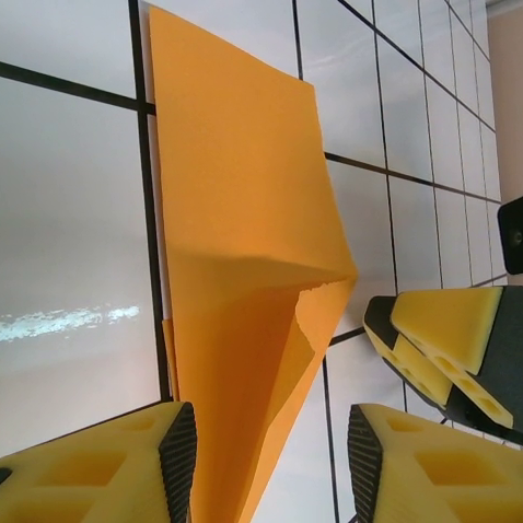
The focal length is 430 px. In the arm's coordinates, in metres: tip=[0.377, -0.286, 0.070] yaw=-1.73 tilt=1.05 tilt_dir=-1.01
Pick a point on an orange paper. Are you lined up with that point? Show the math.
Orange paper: pixel (262, 270)
Where the gripper would land if it went straight down: (113, 395)
Offset right in the picture ≈ 0.067 m
Offset up in the picture ≈ 0.044 m
Picture right, in the arm's axes = (cos(yaw), sin(yaw)) = (cos(-1.73), sin(-1.73)) = (-0.159, -0.987)
Picture up, in the arm's axes = (-sin(yaw), cos(yaw)) = (0.987, -0.159)
Move = offset right * picture right + offset up * picture up = 0.067 * (-0.159, -0.987) + 0.044 * (0.987, -0.159) = (0.033, -0.073) m
Target = tip + move = (0.377, -0.286) + (0.033, -0.073) = (0.410, -0.359) m
Length of the move = sqrt(0.033^2 + (-0.073)^2) = 0.080 m
Lined up (within 0.02 m)? 0.080 >= 0.02, so no
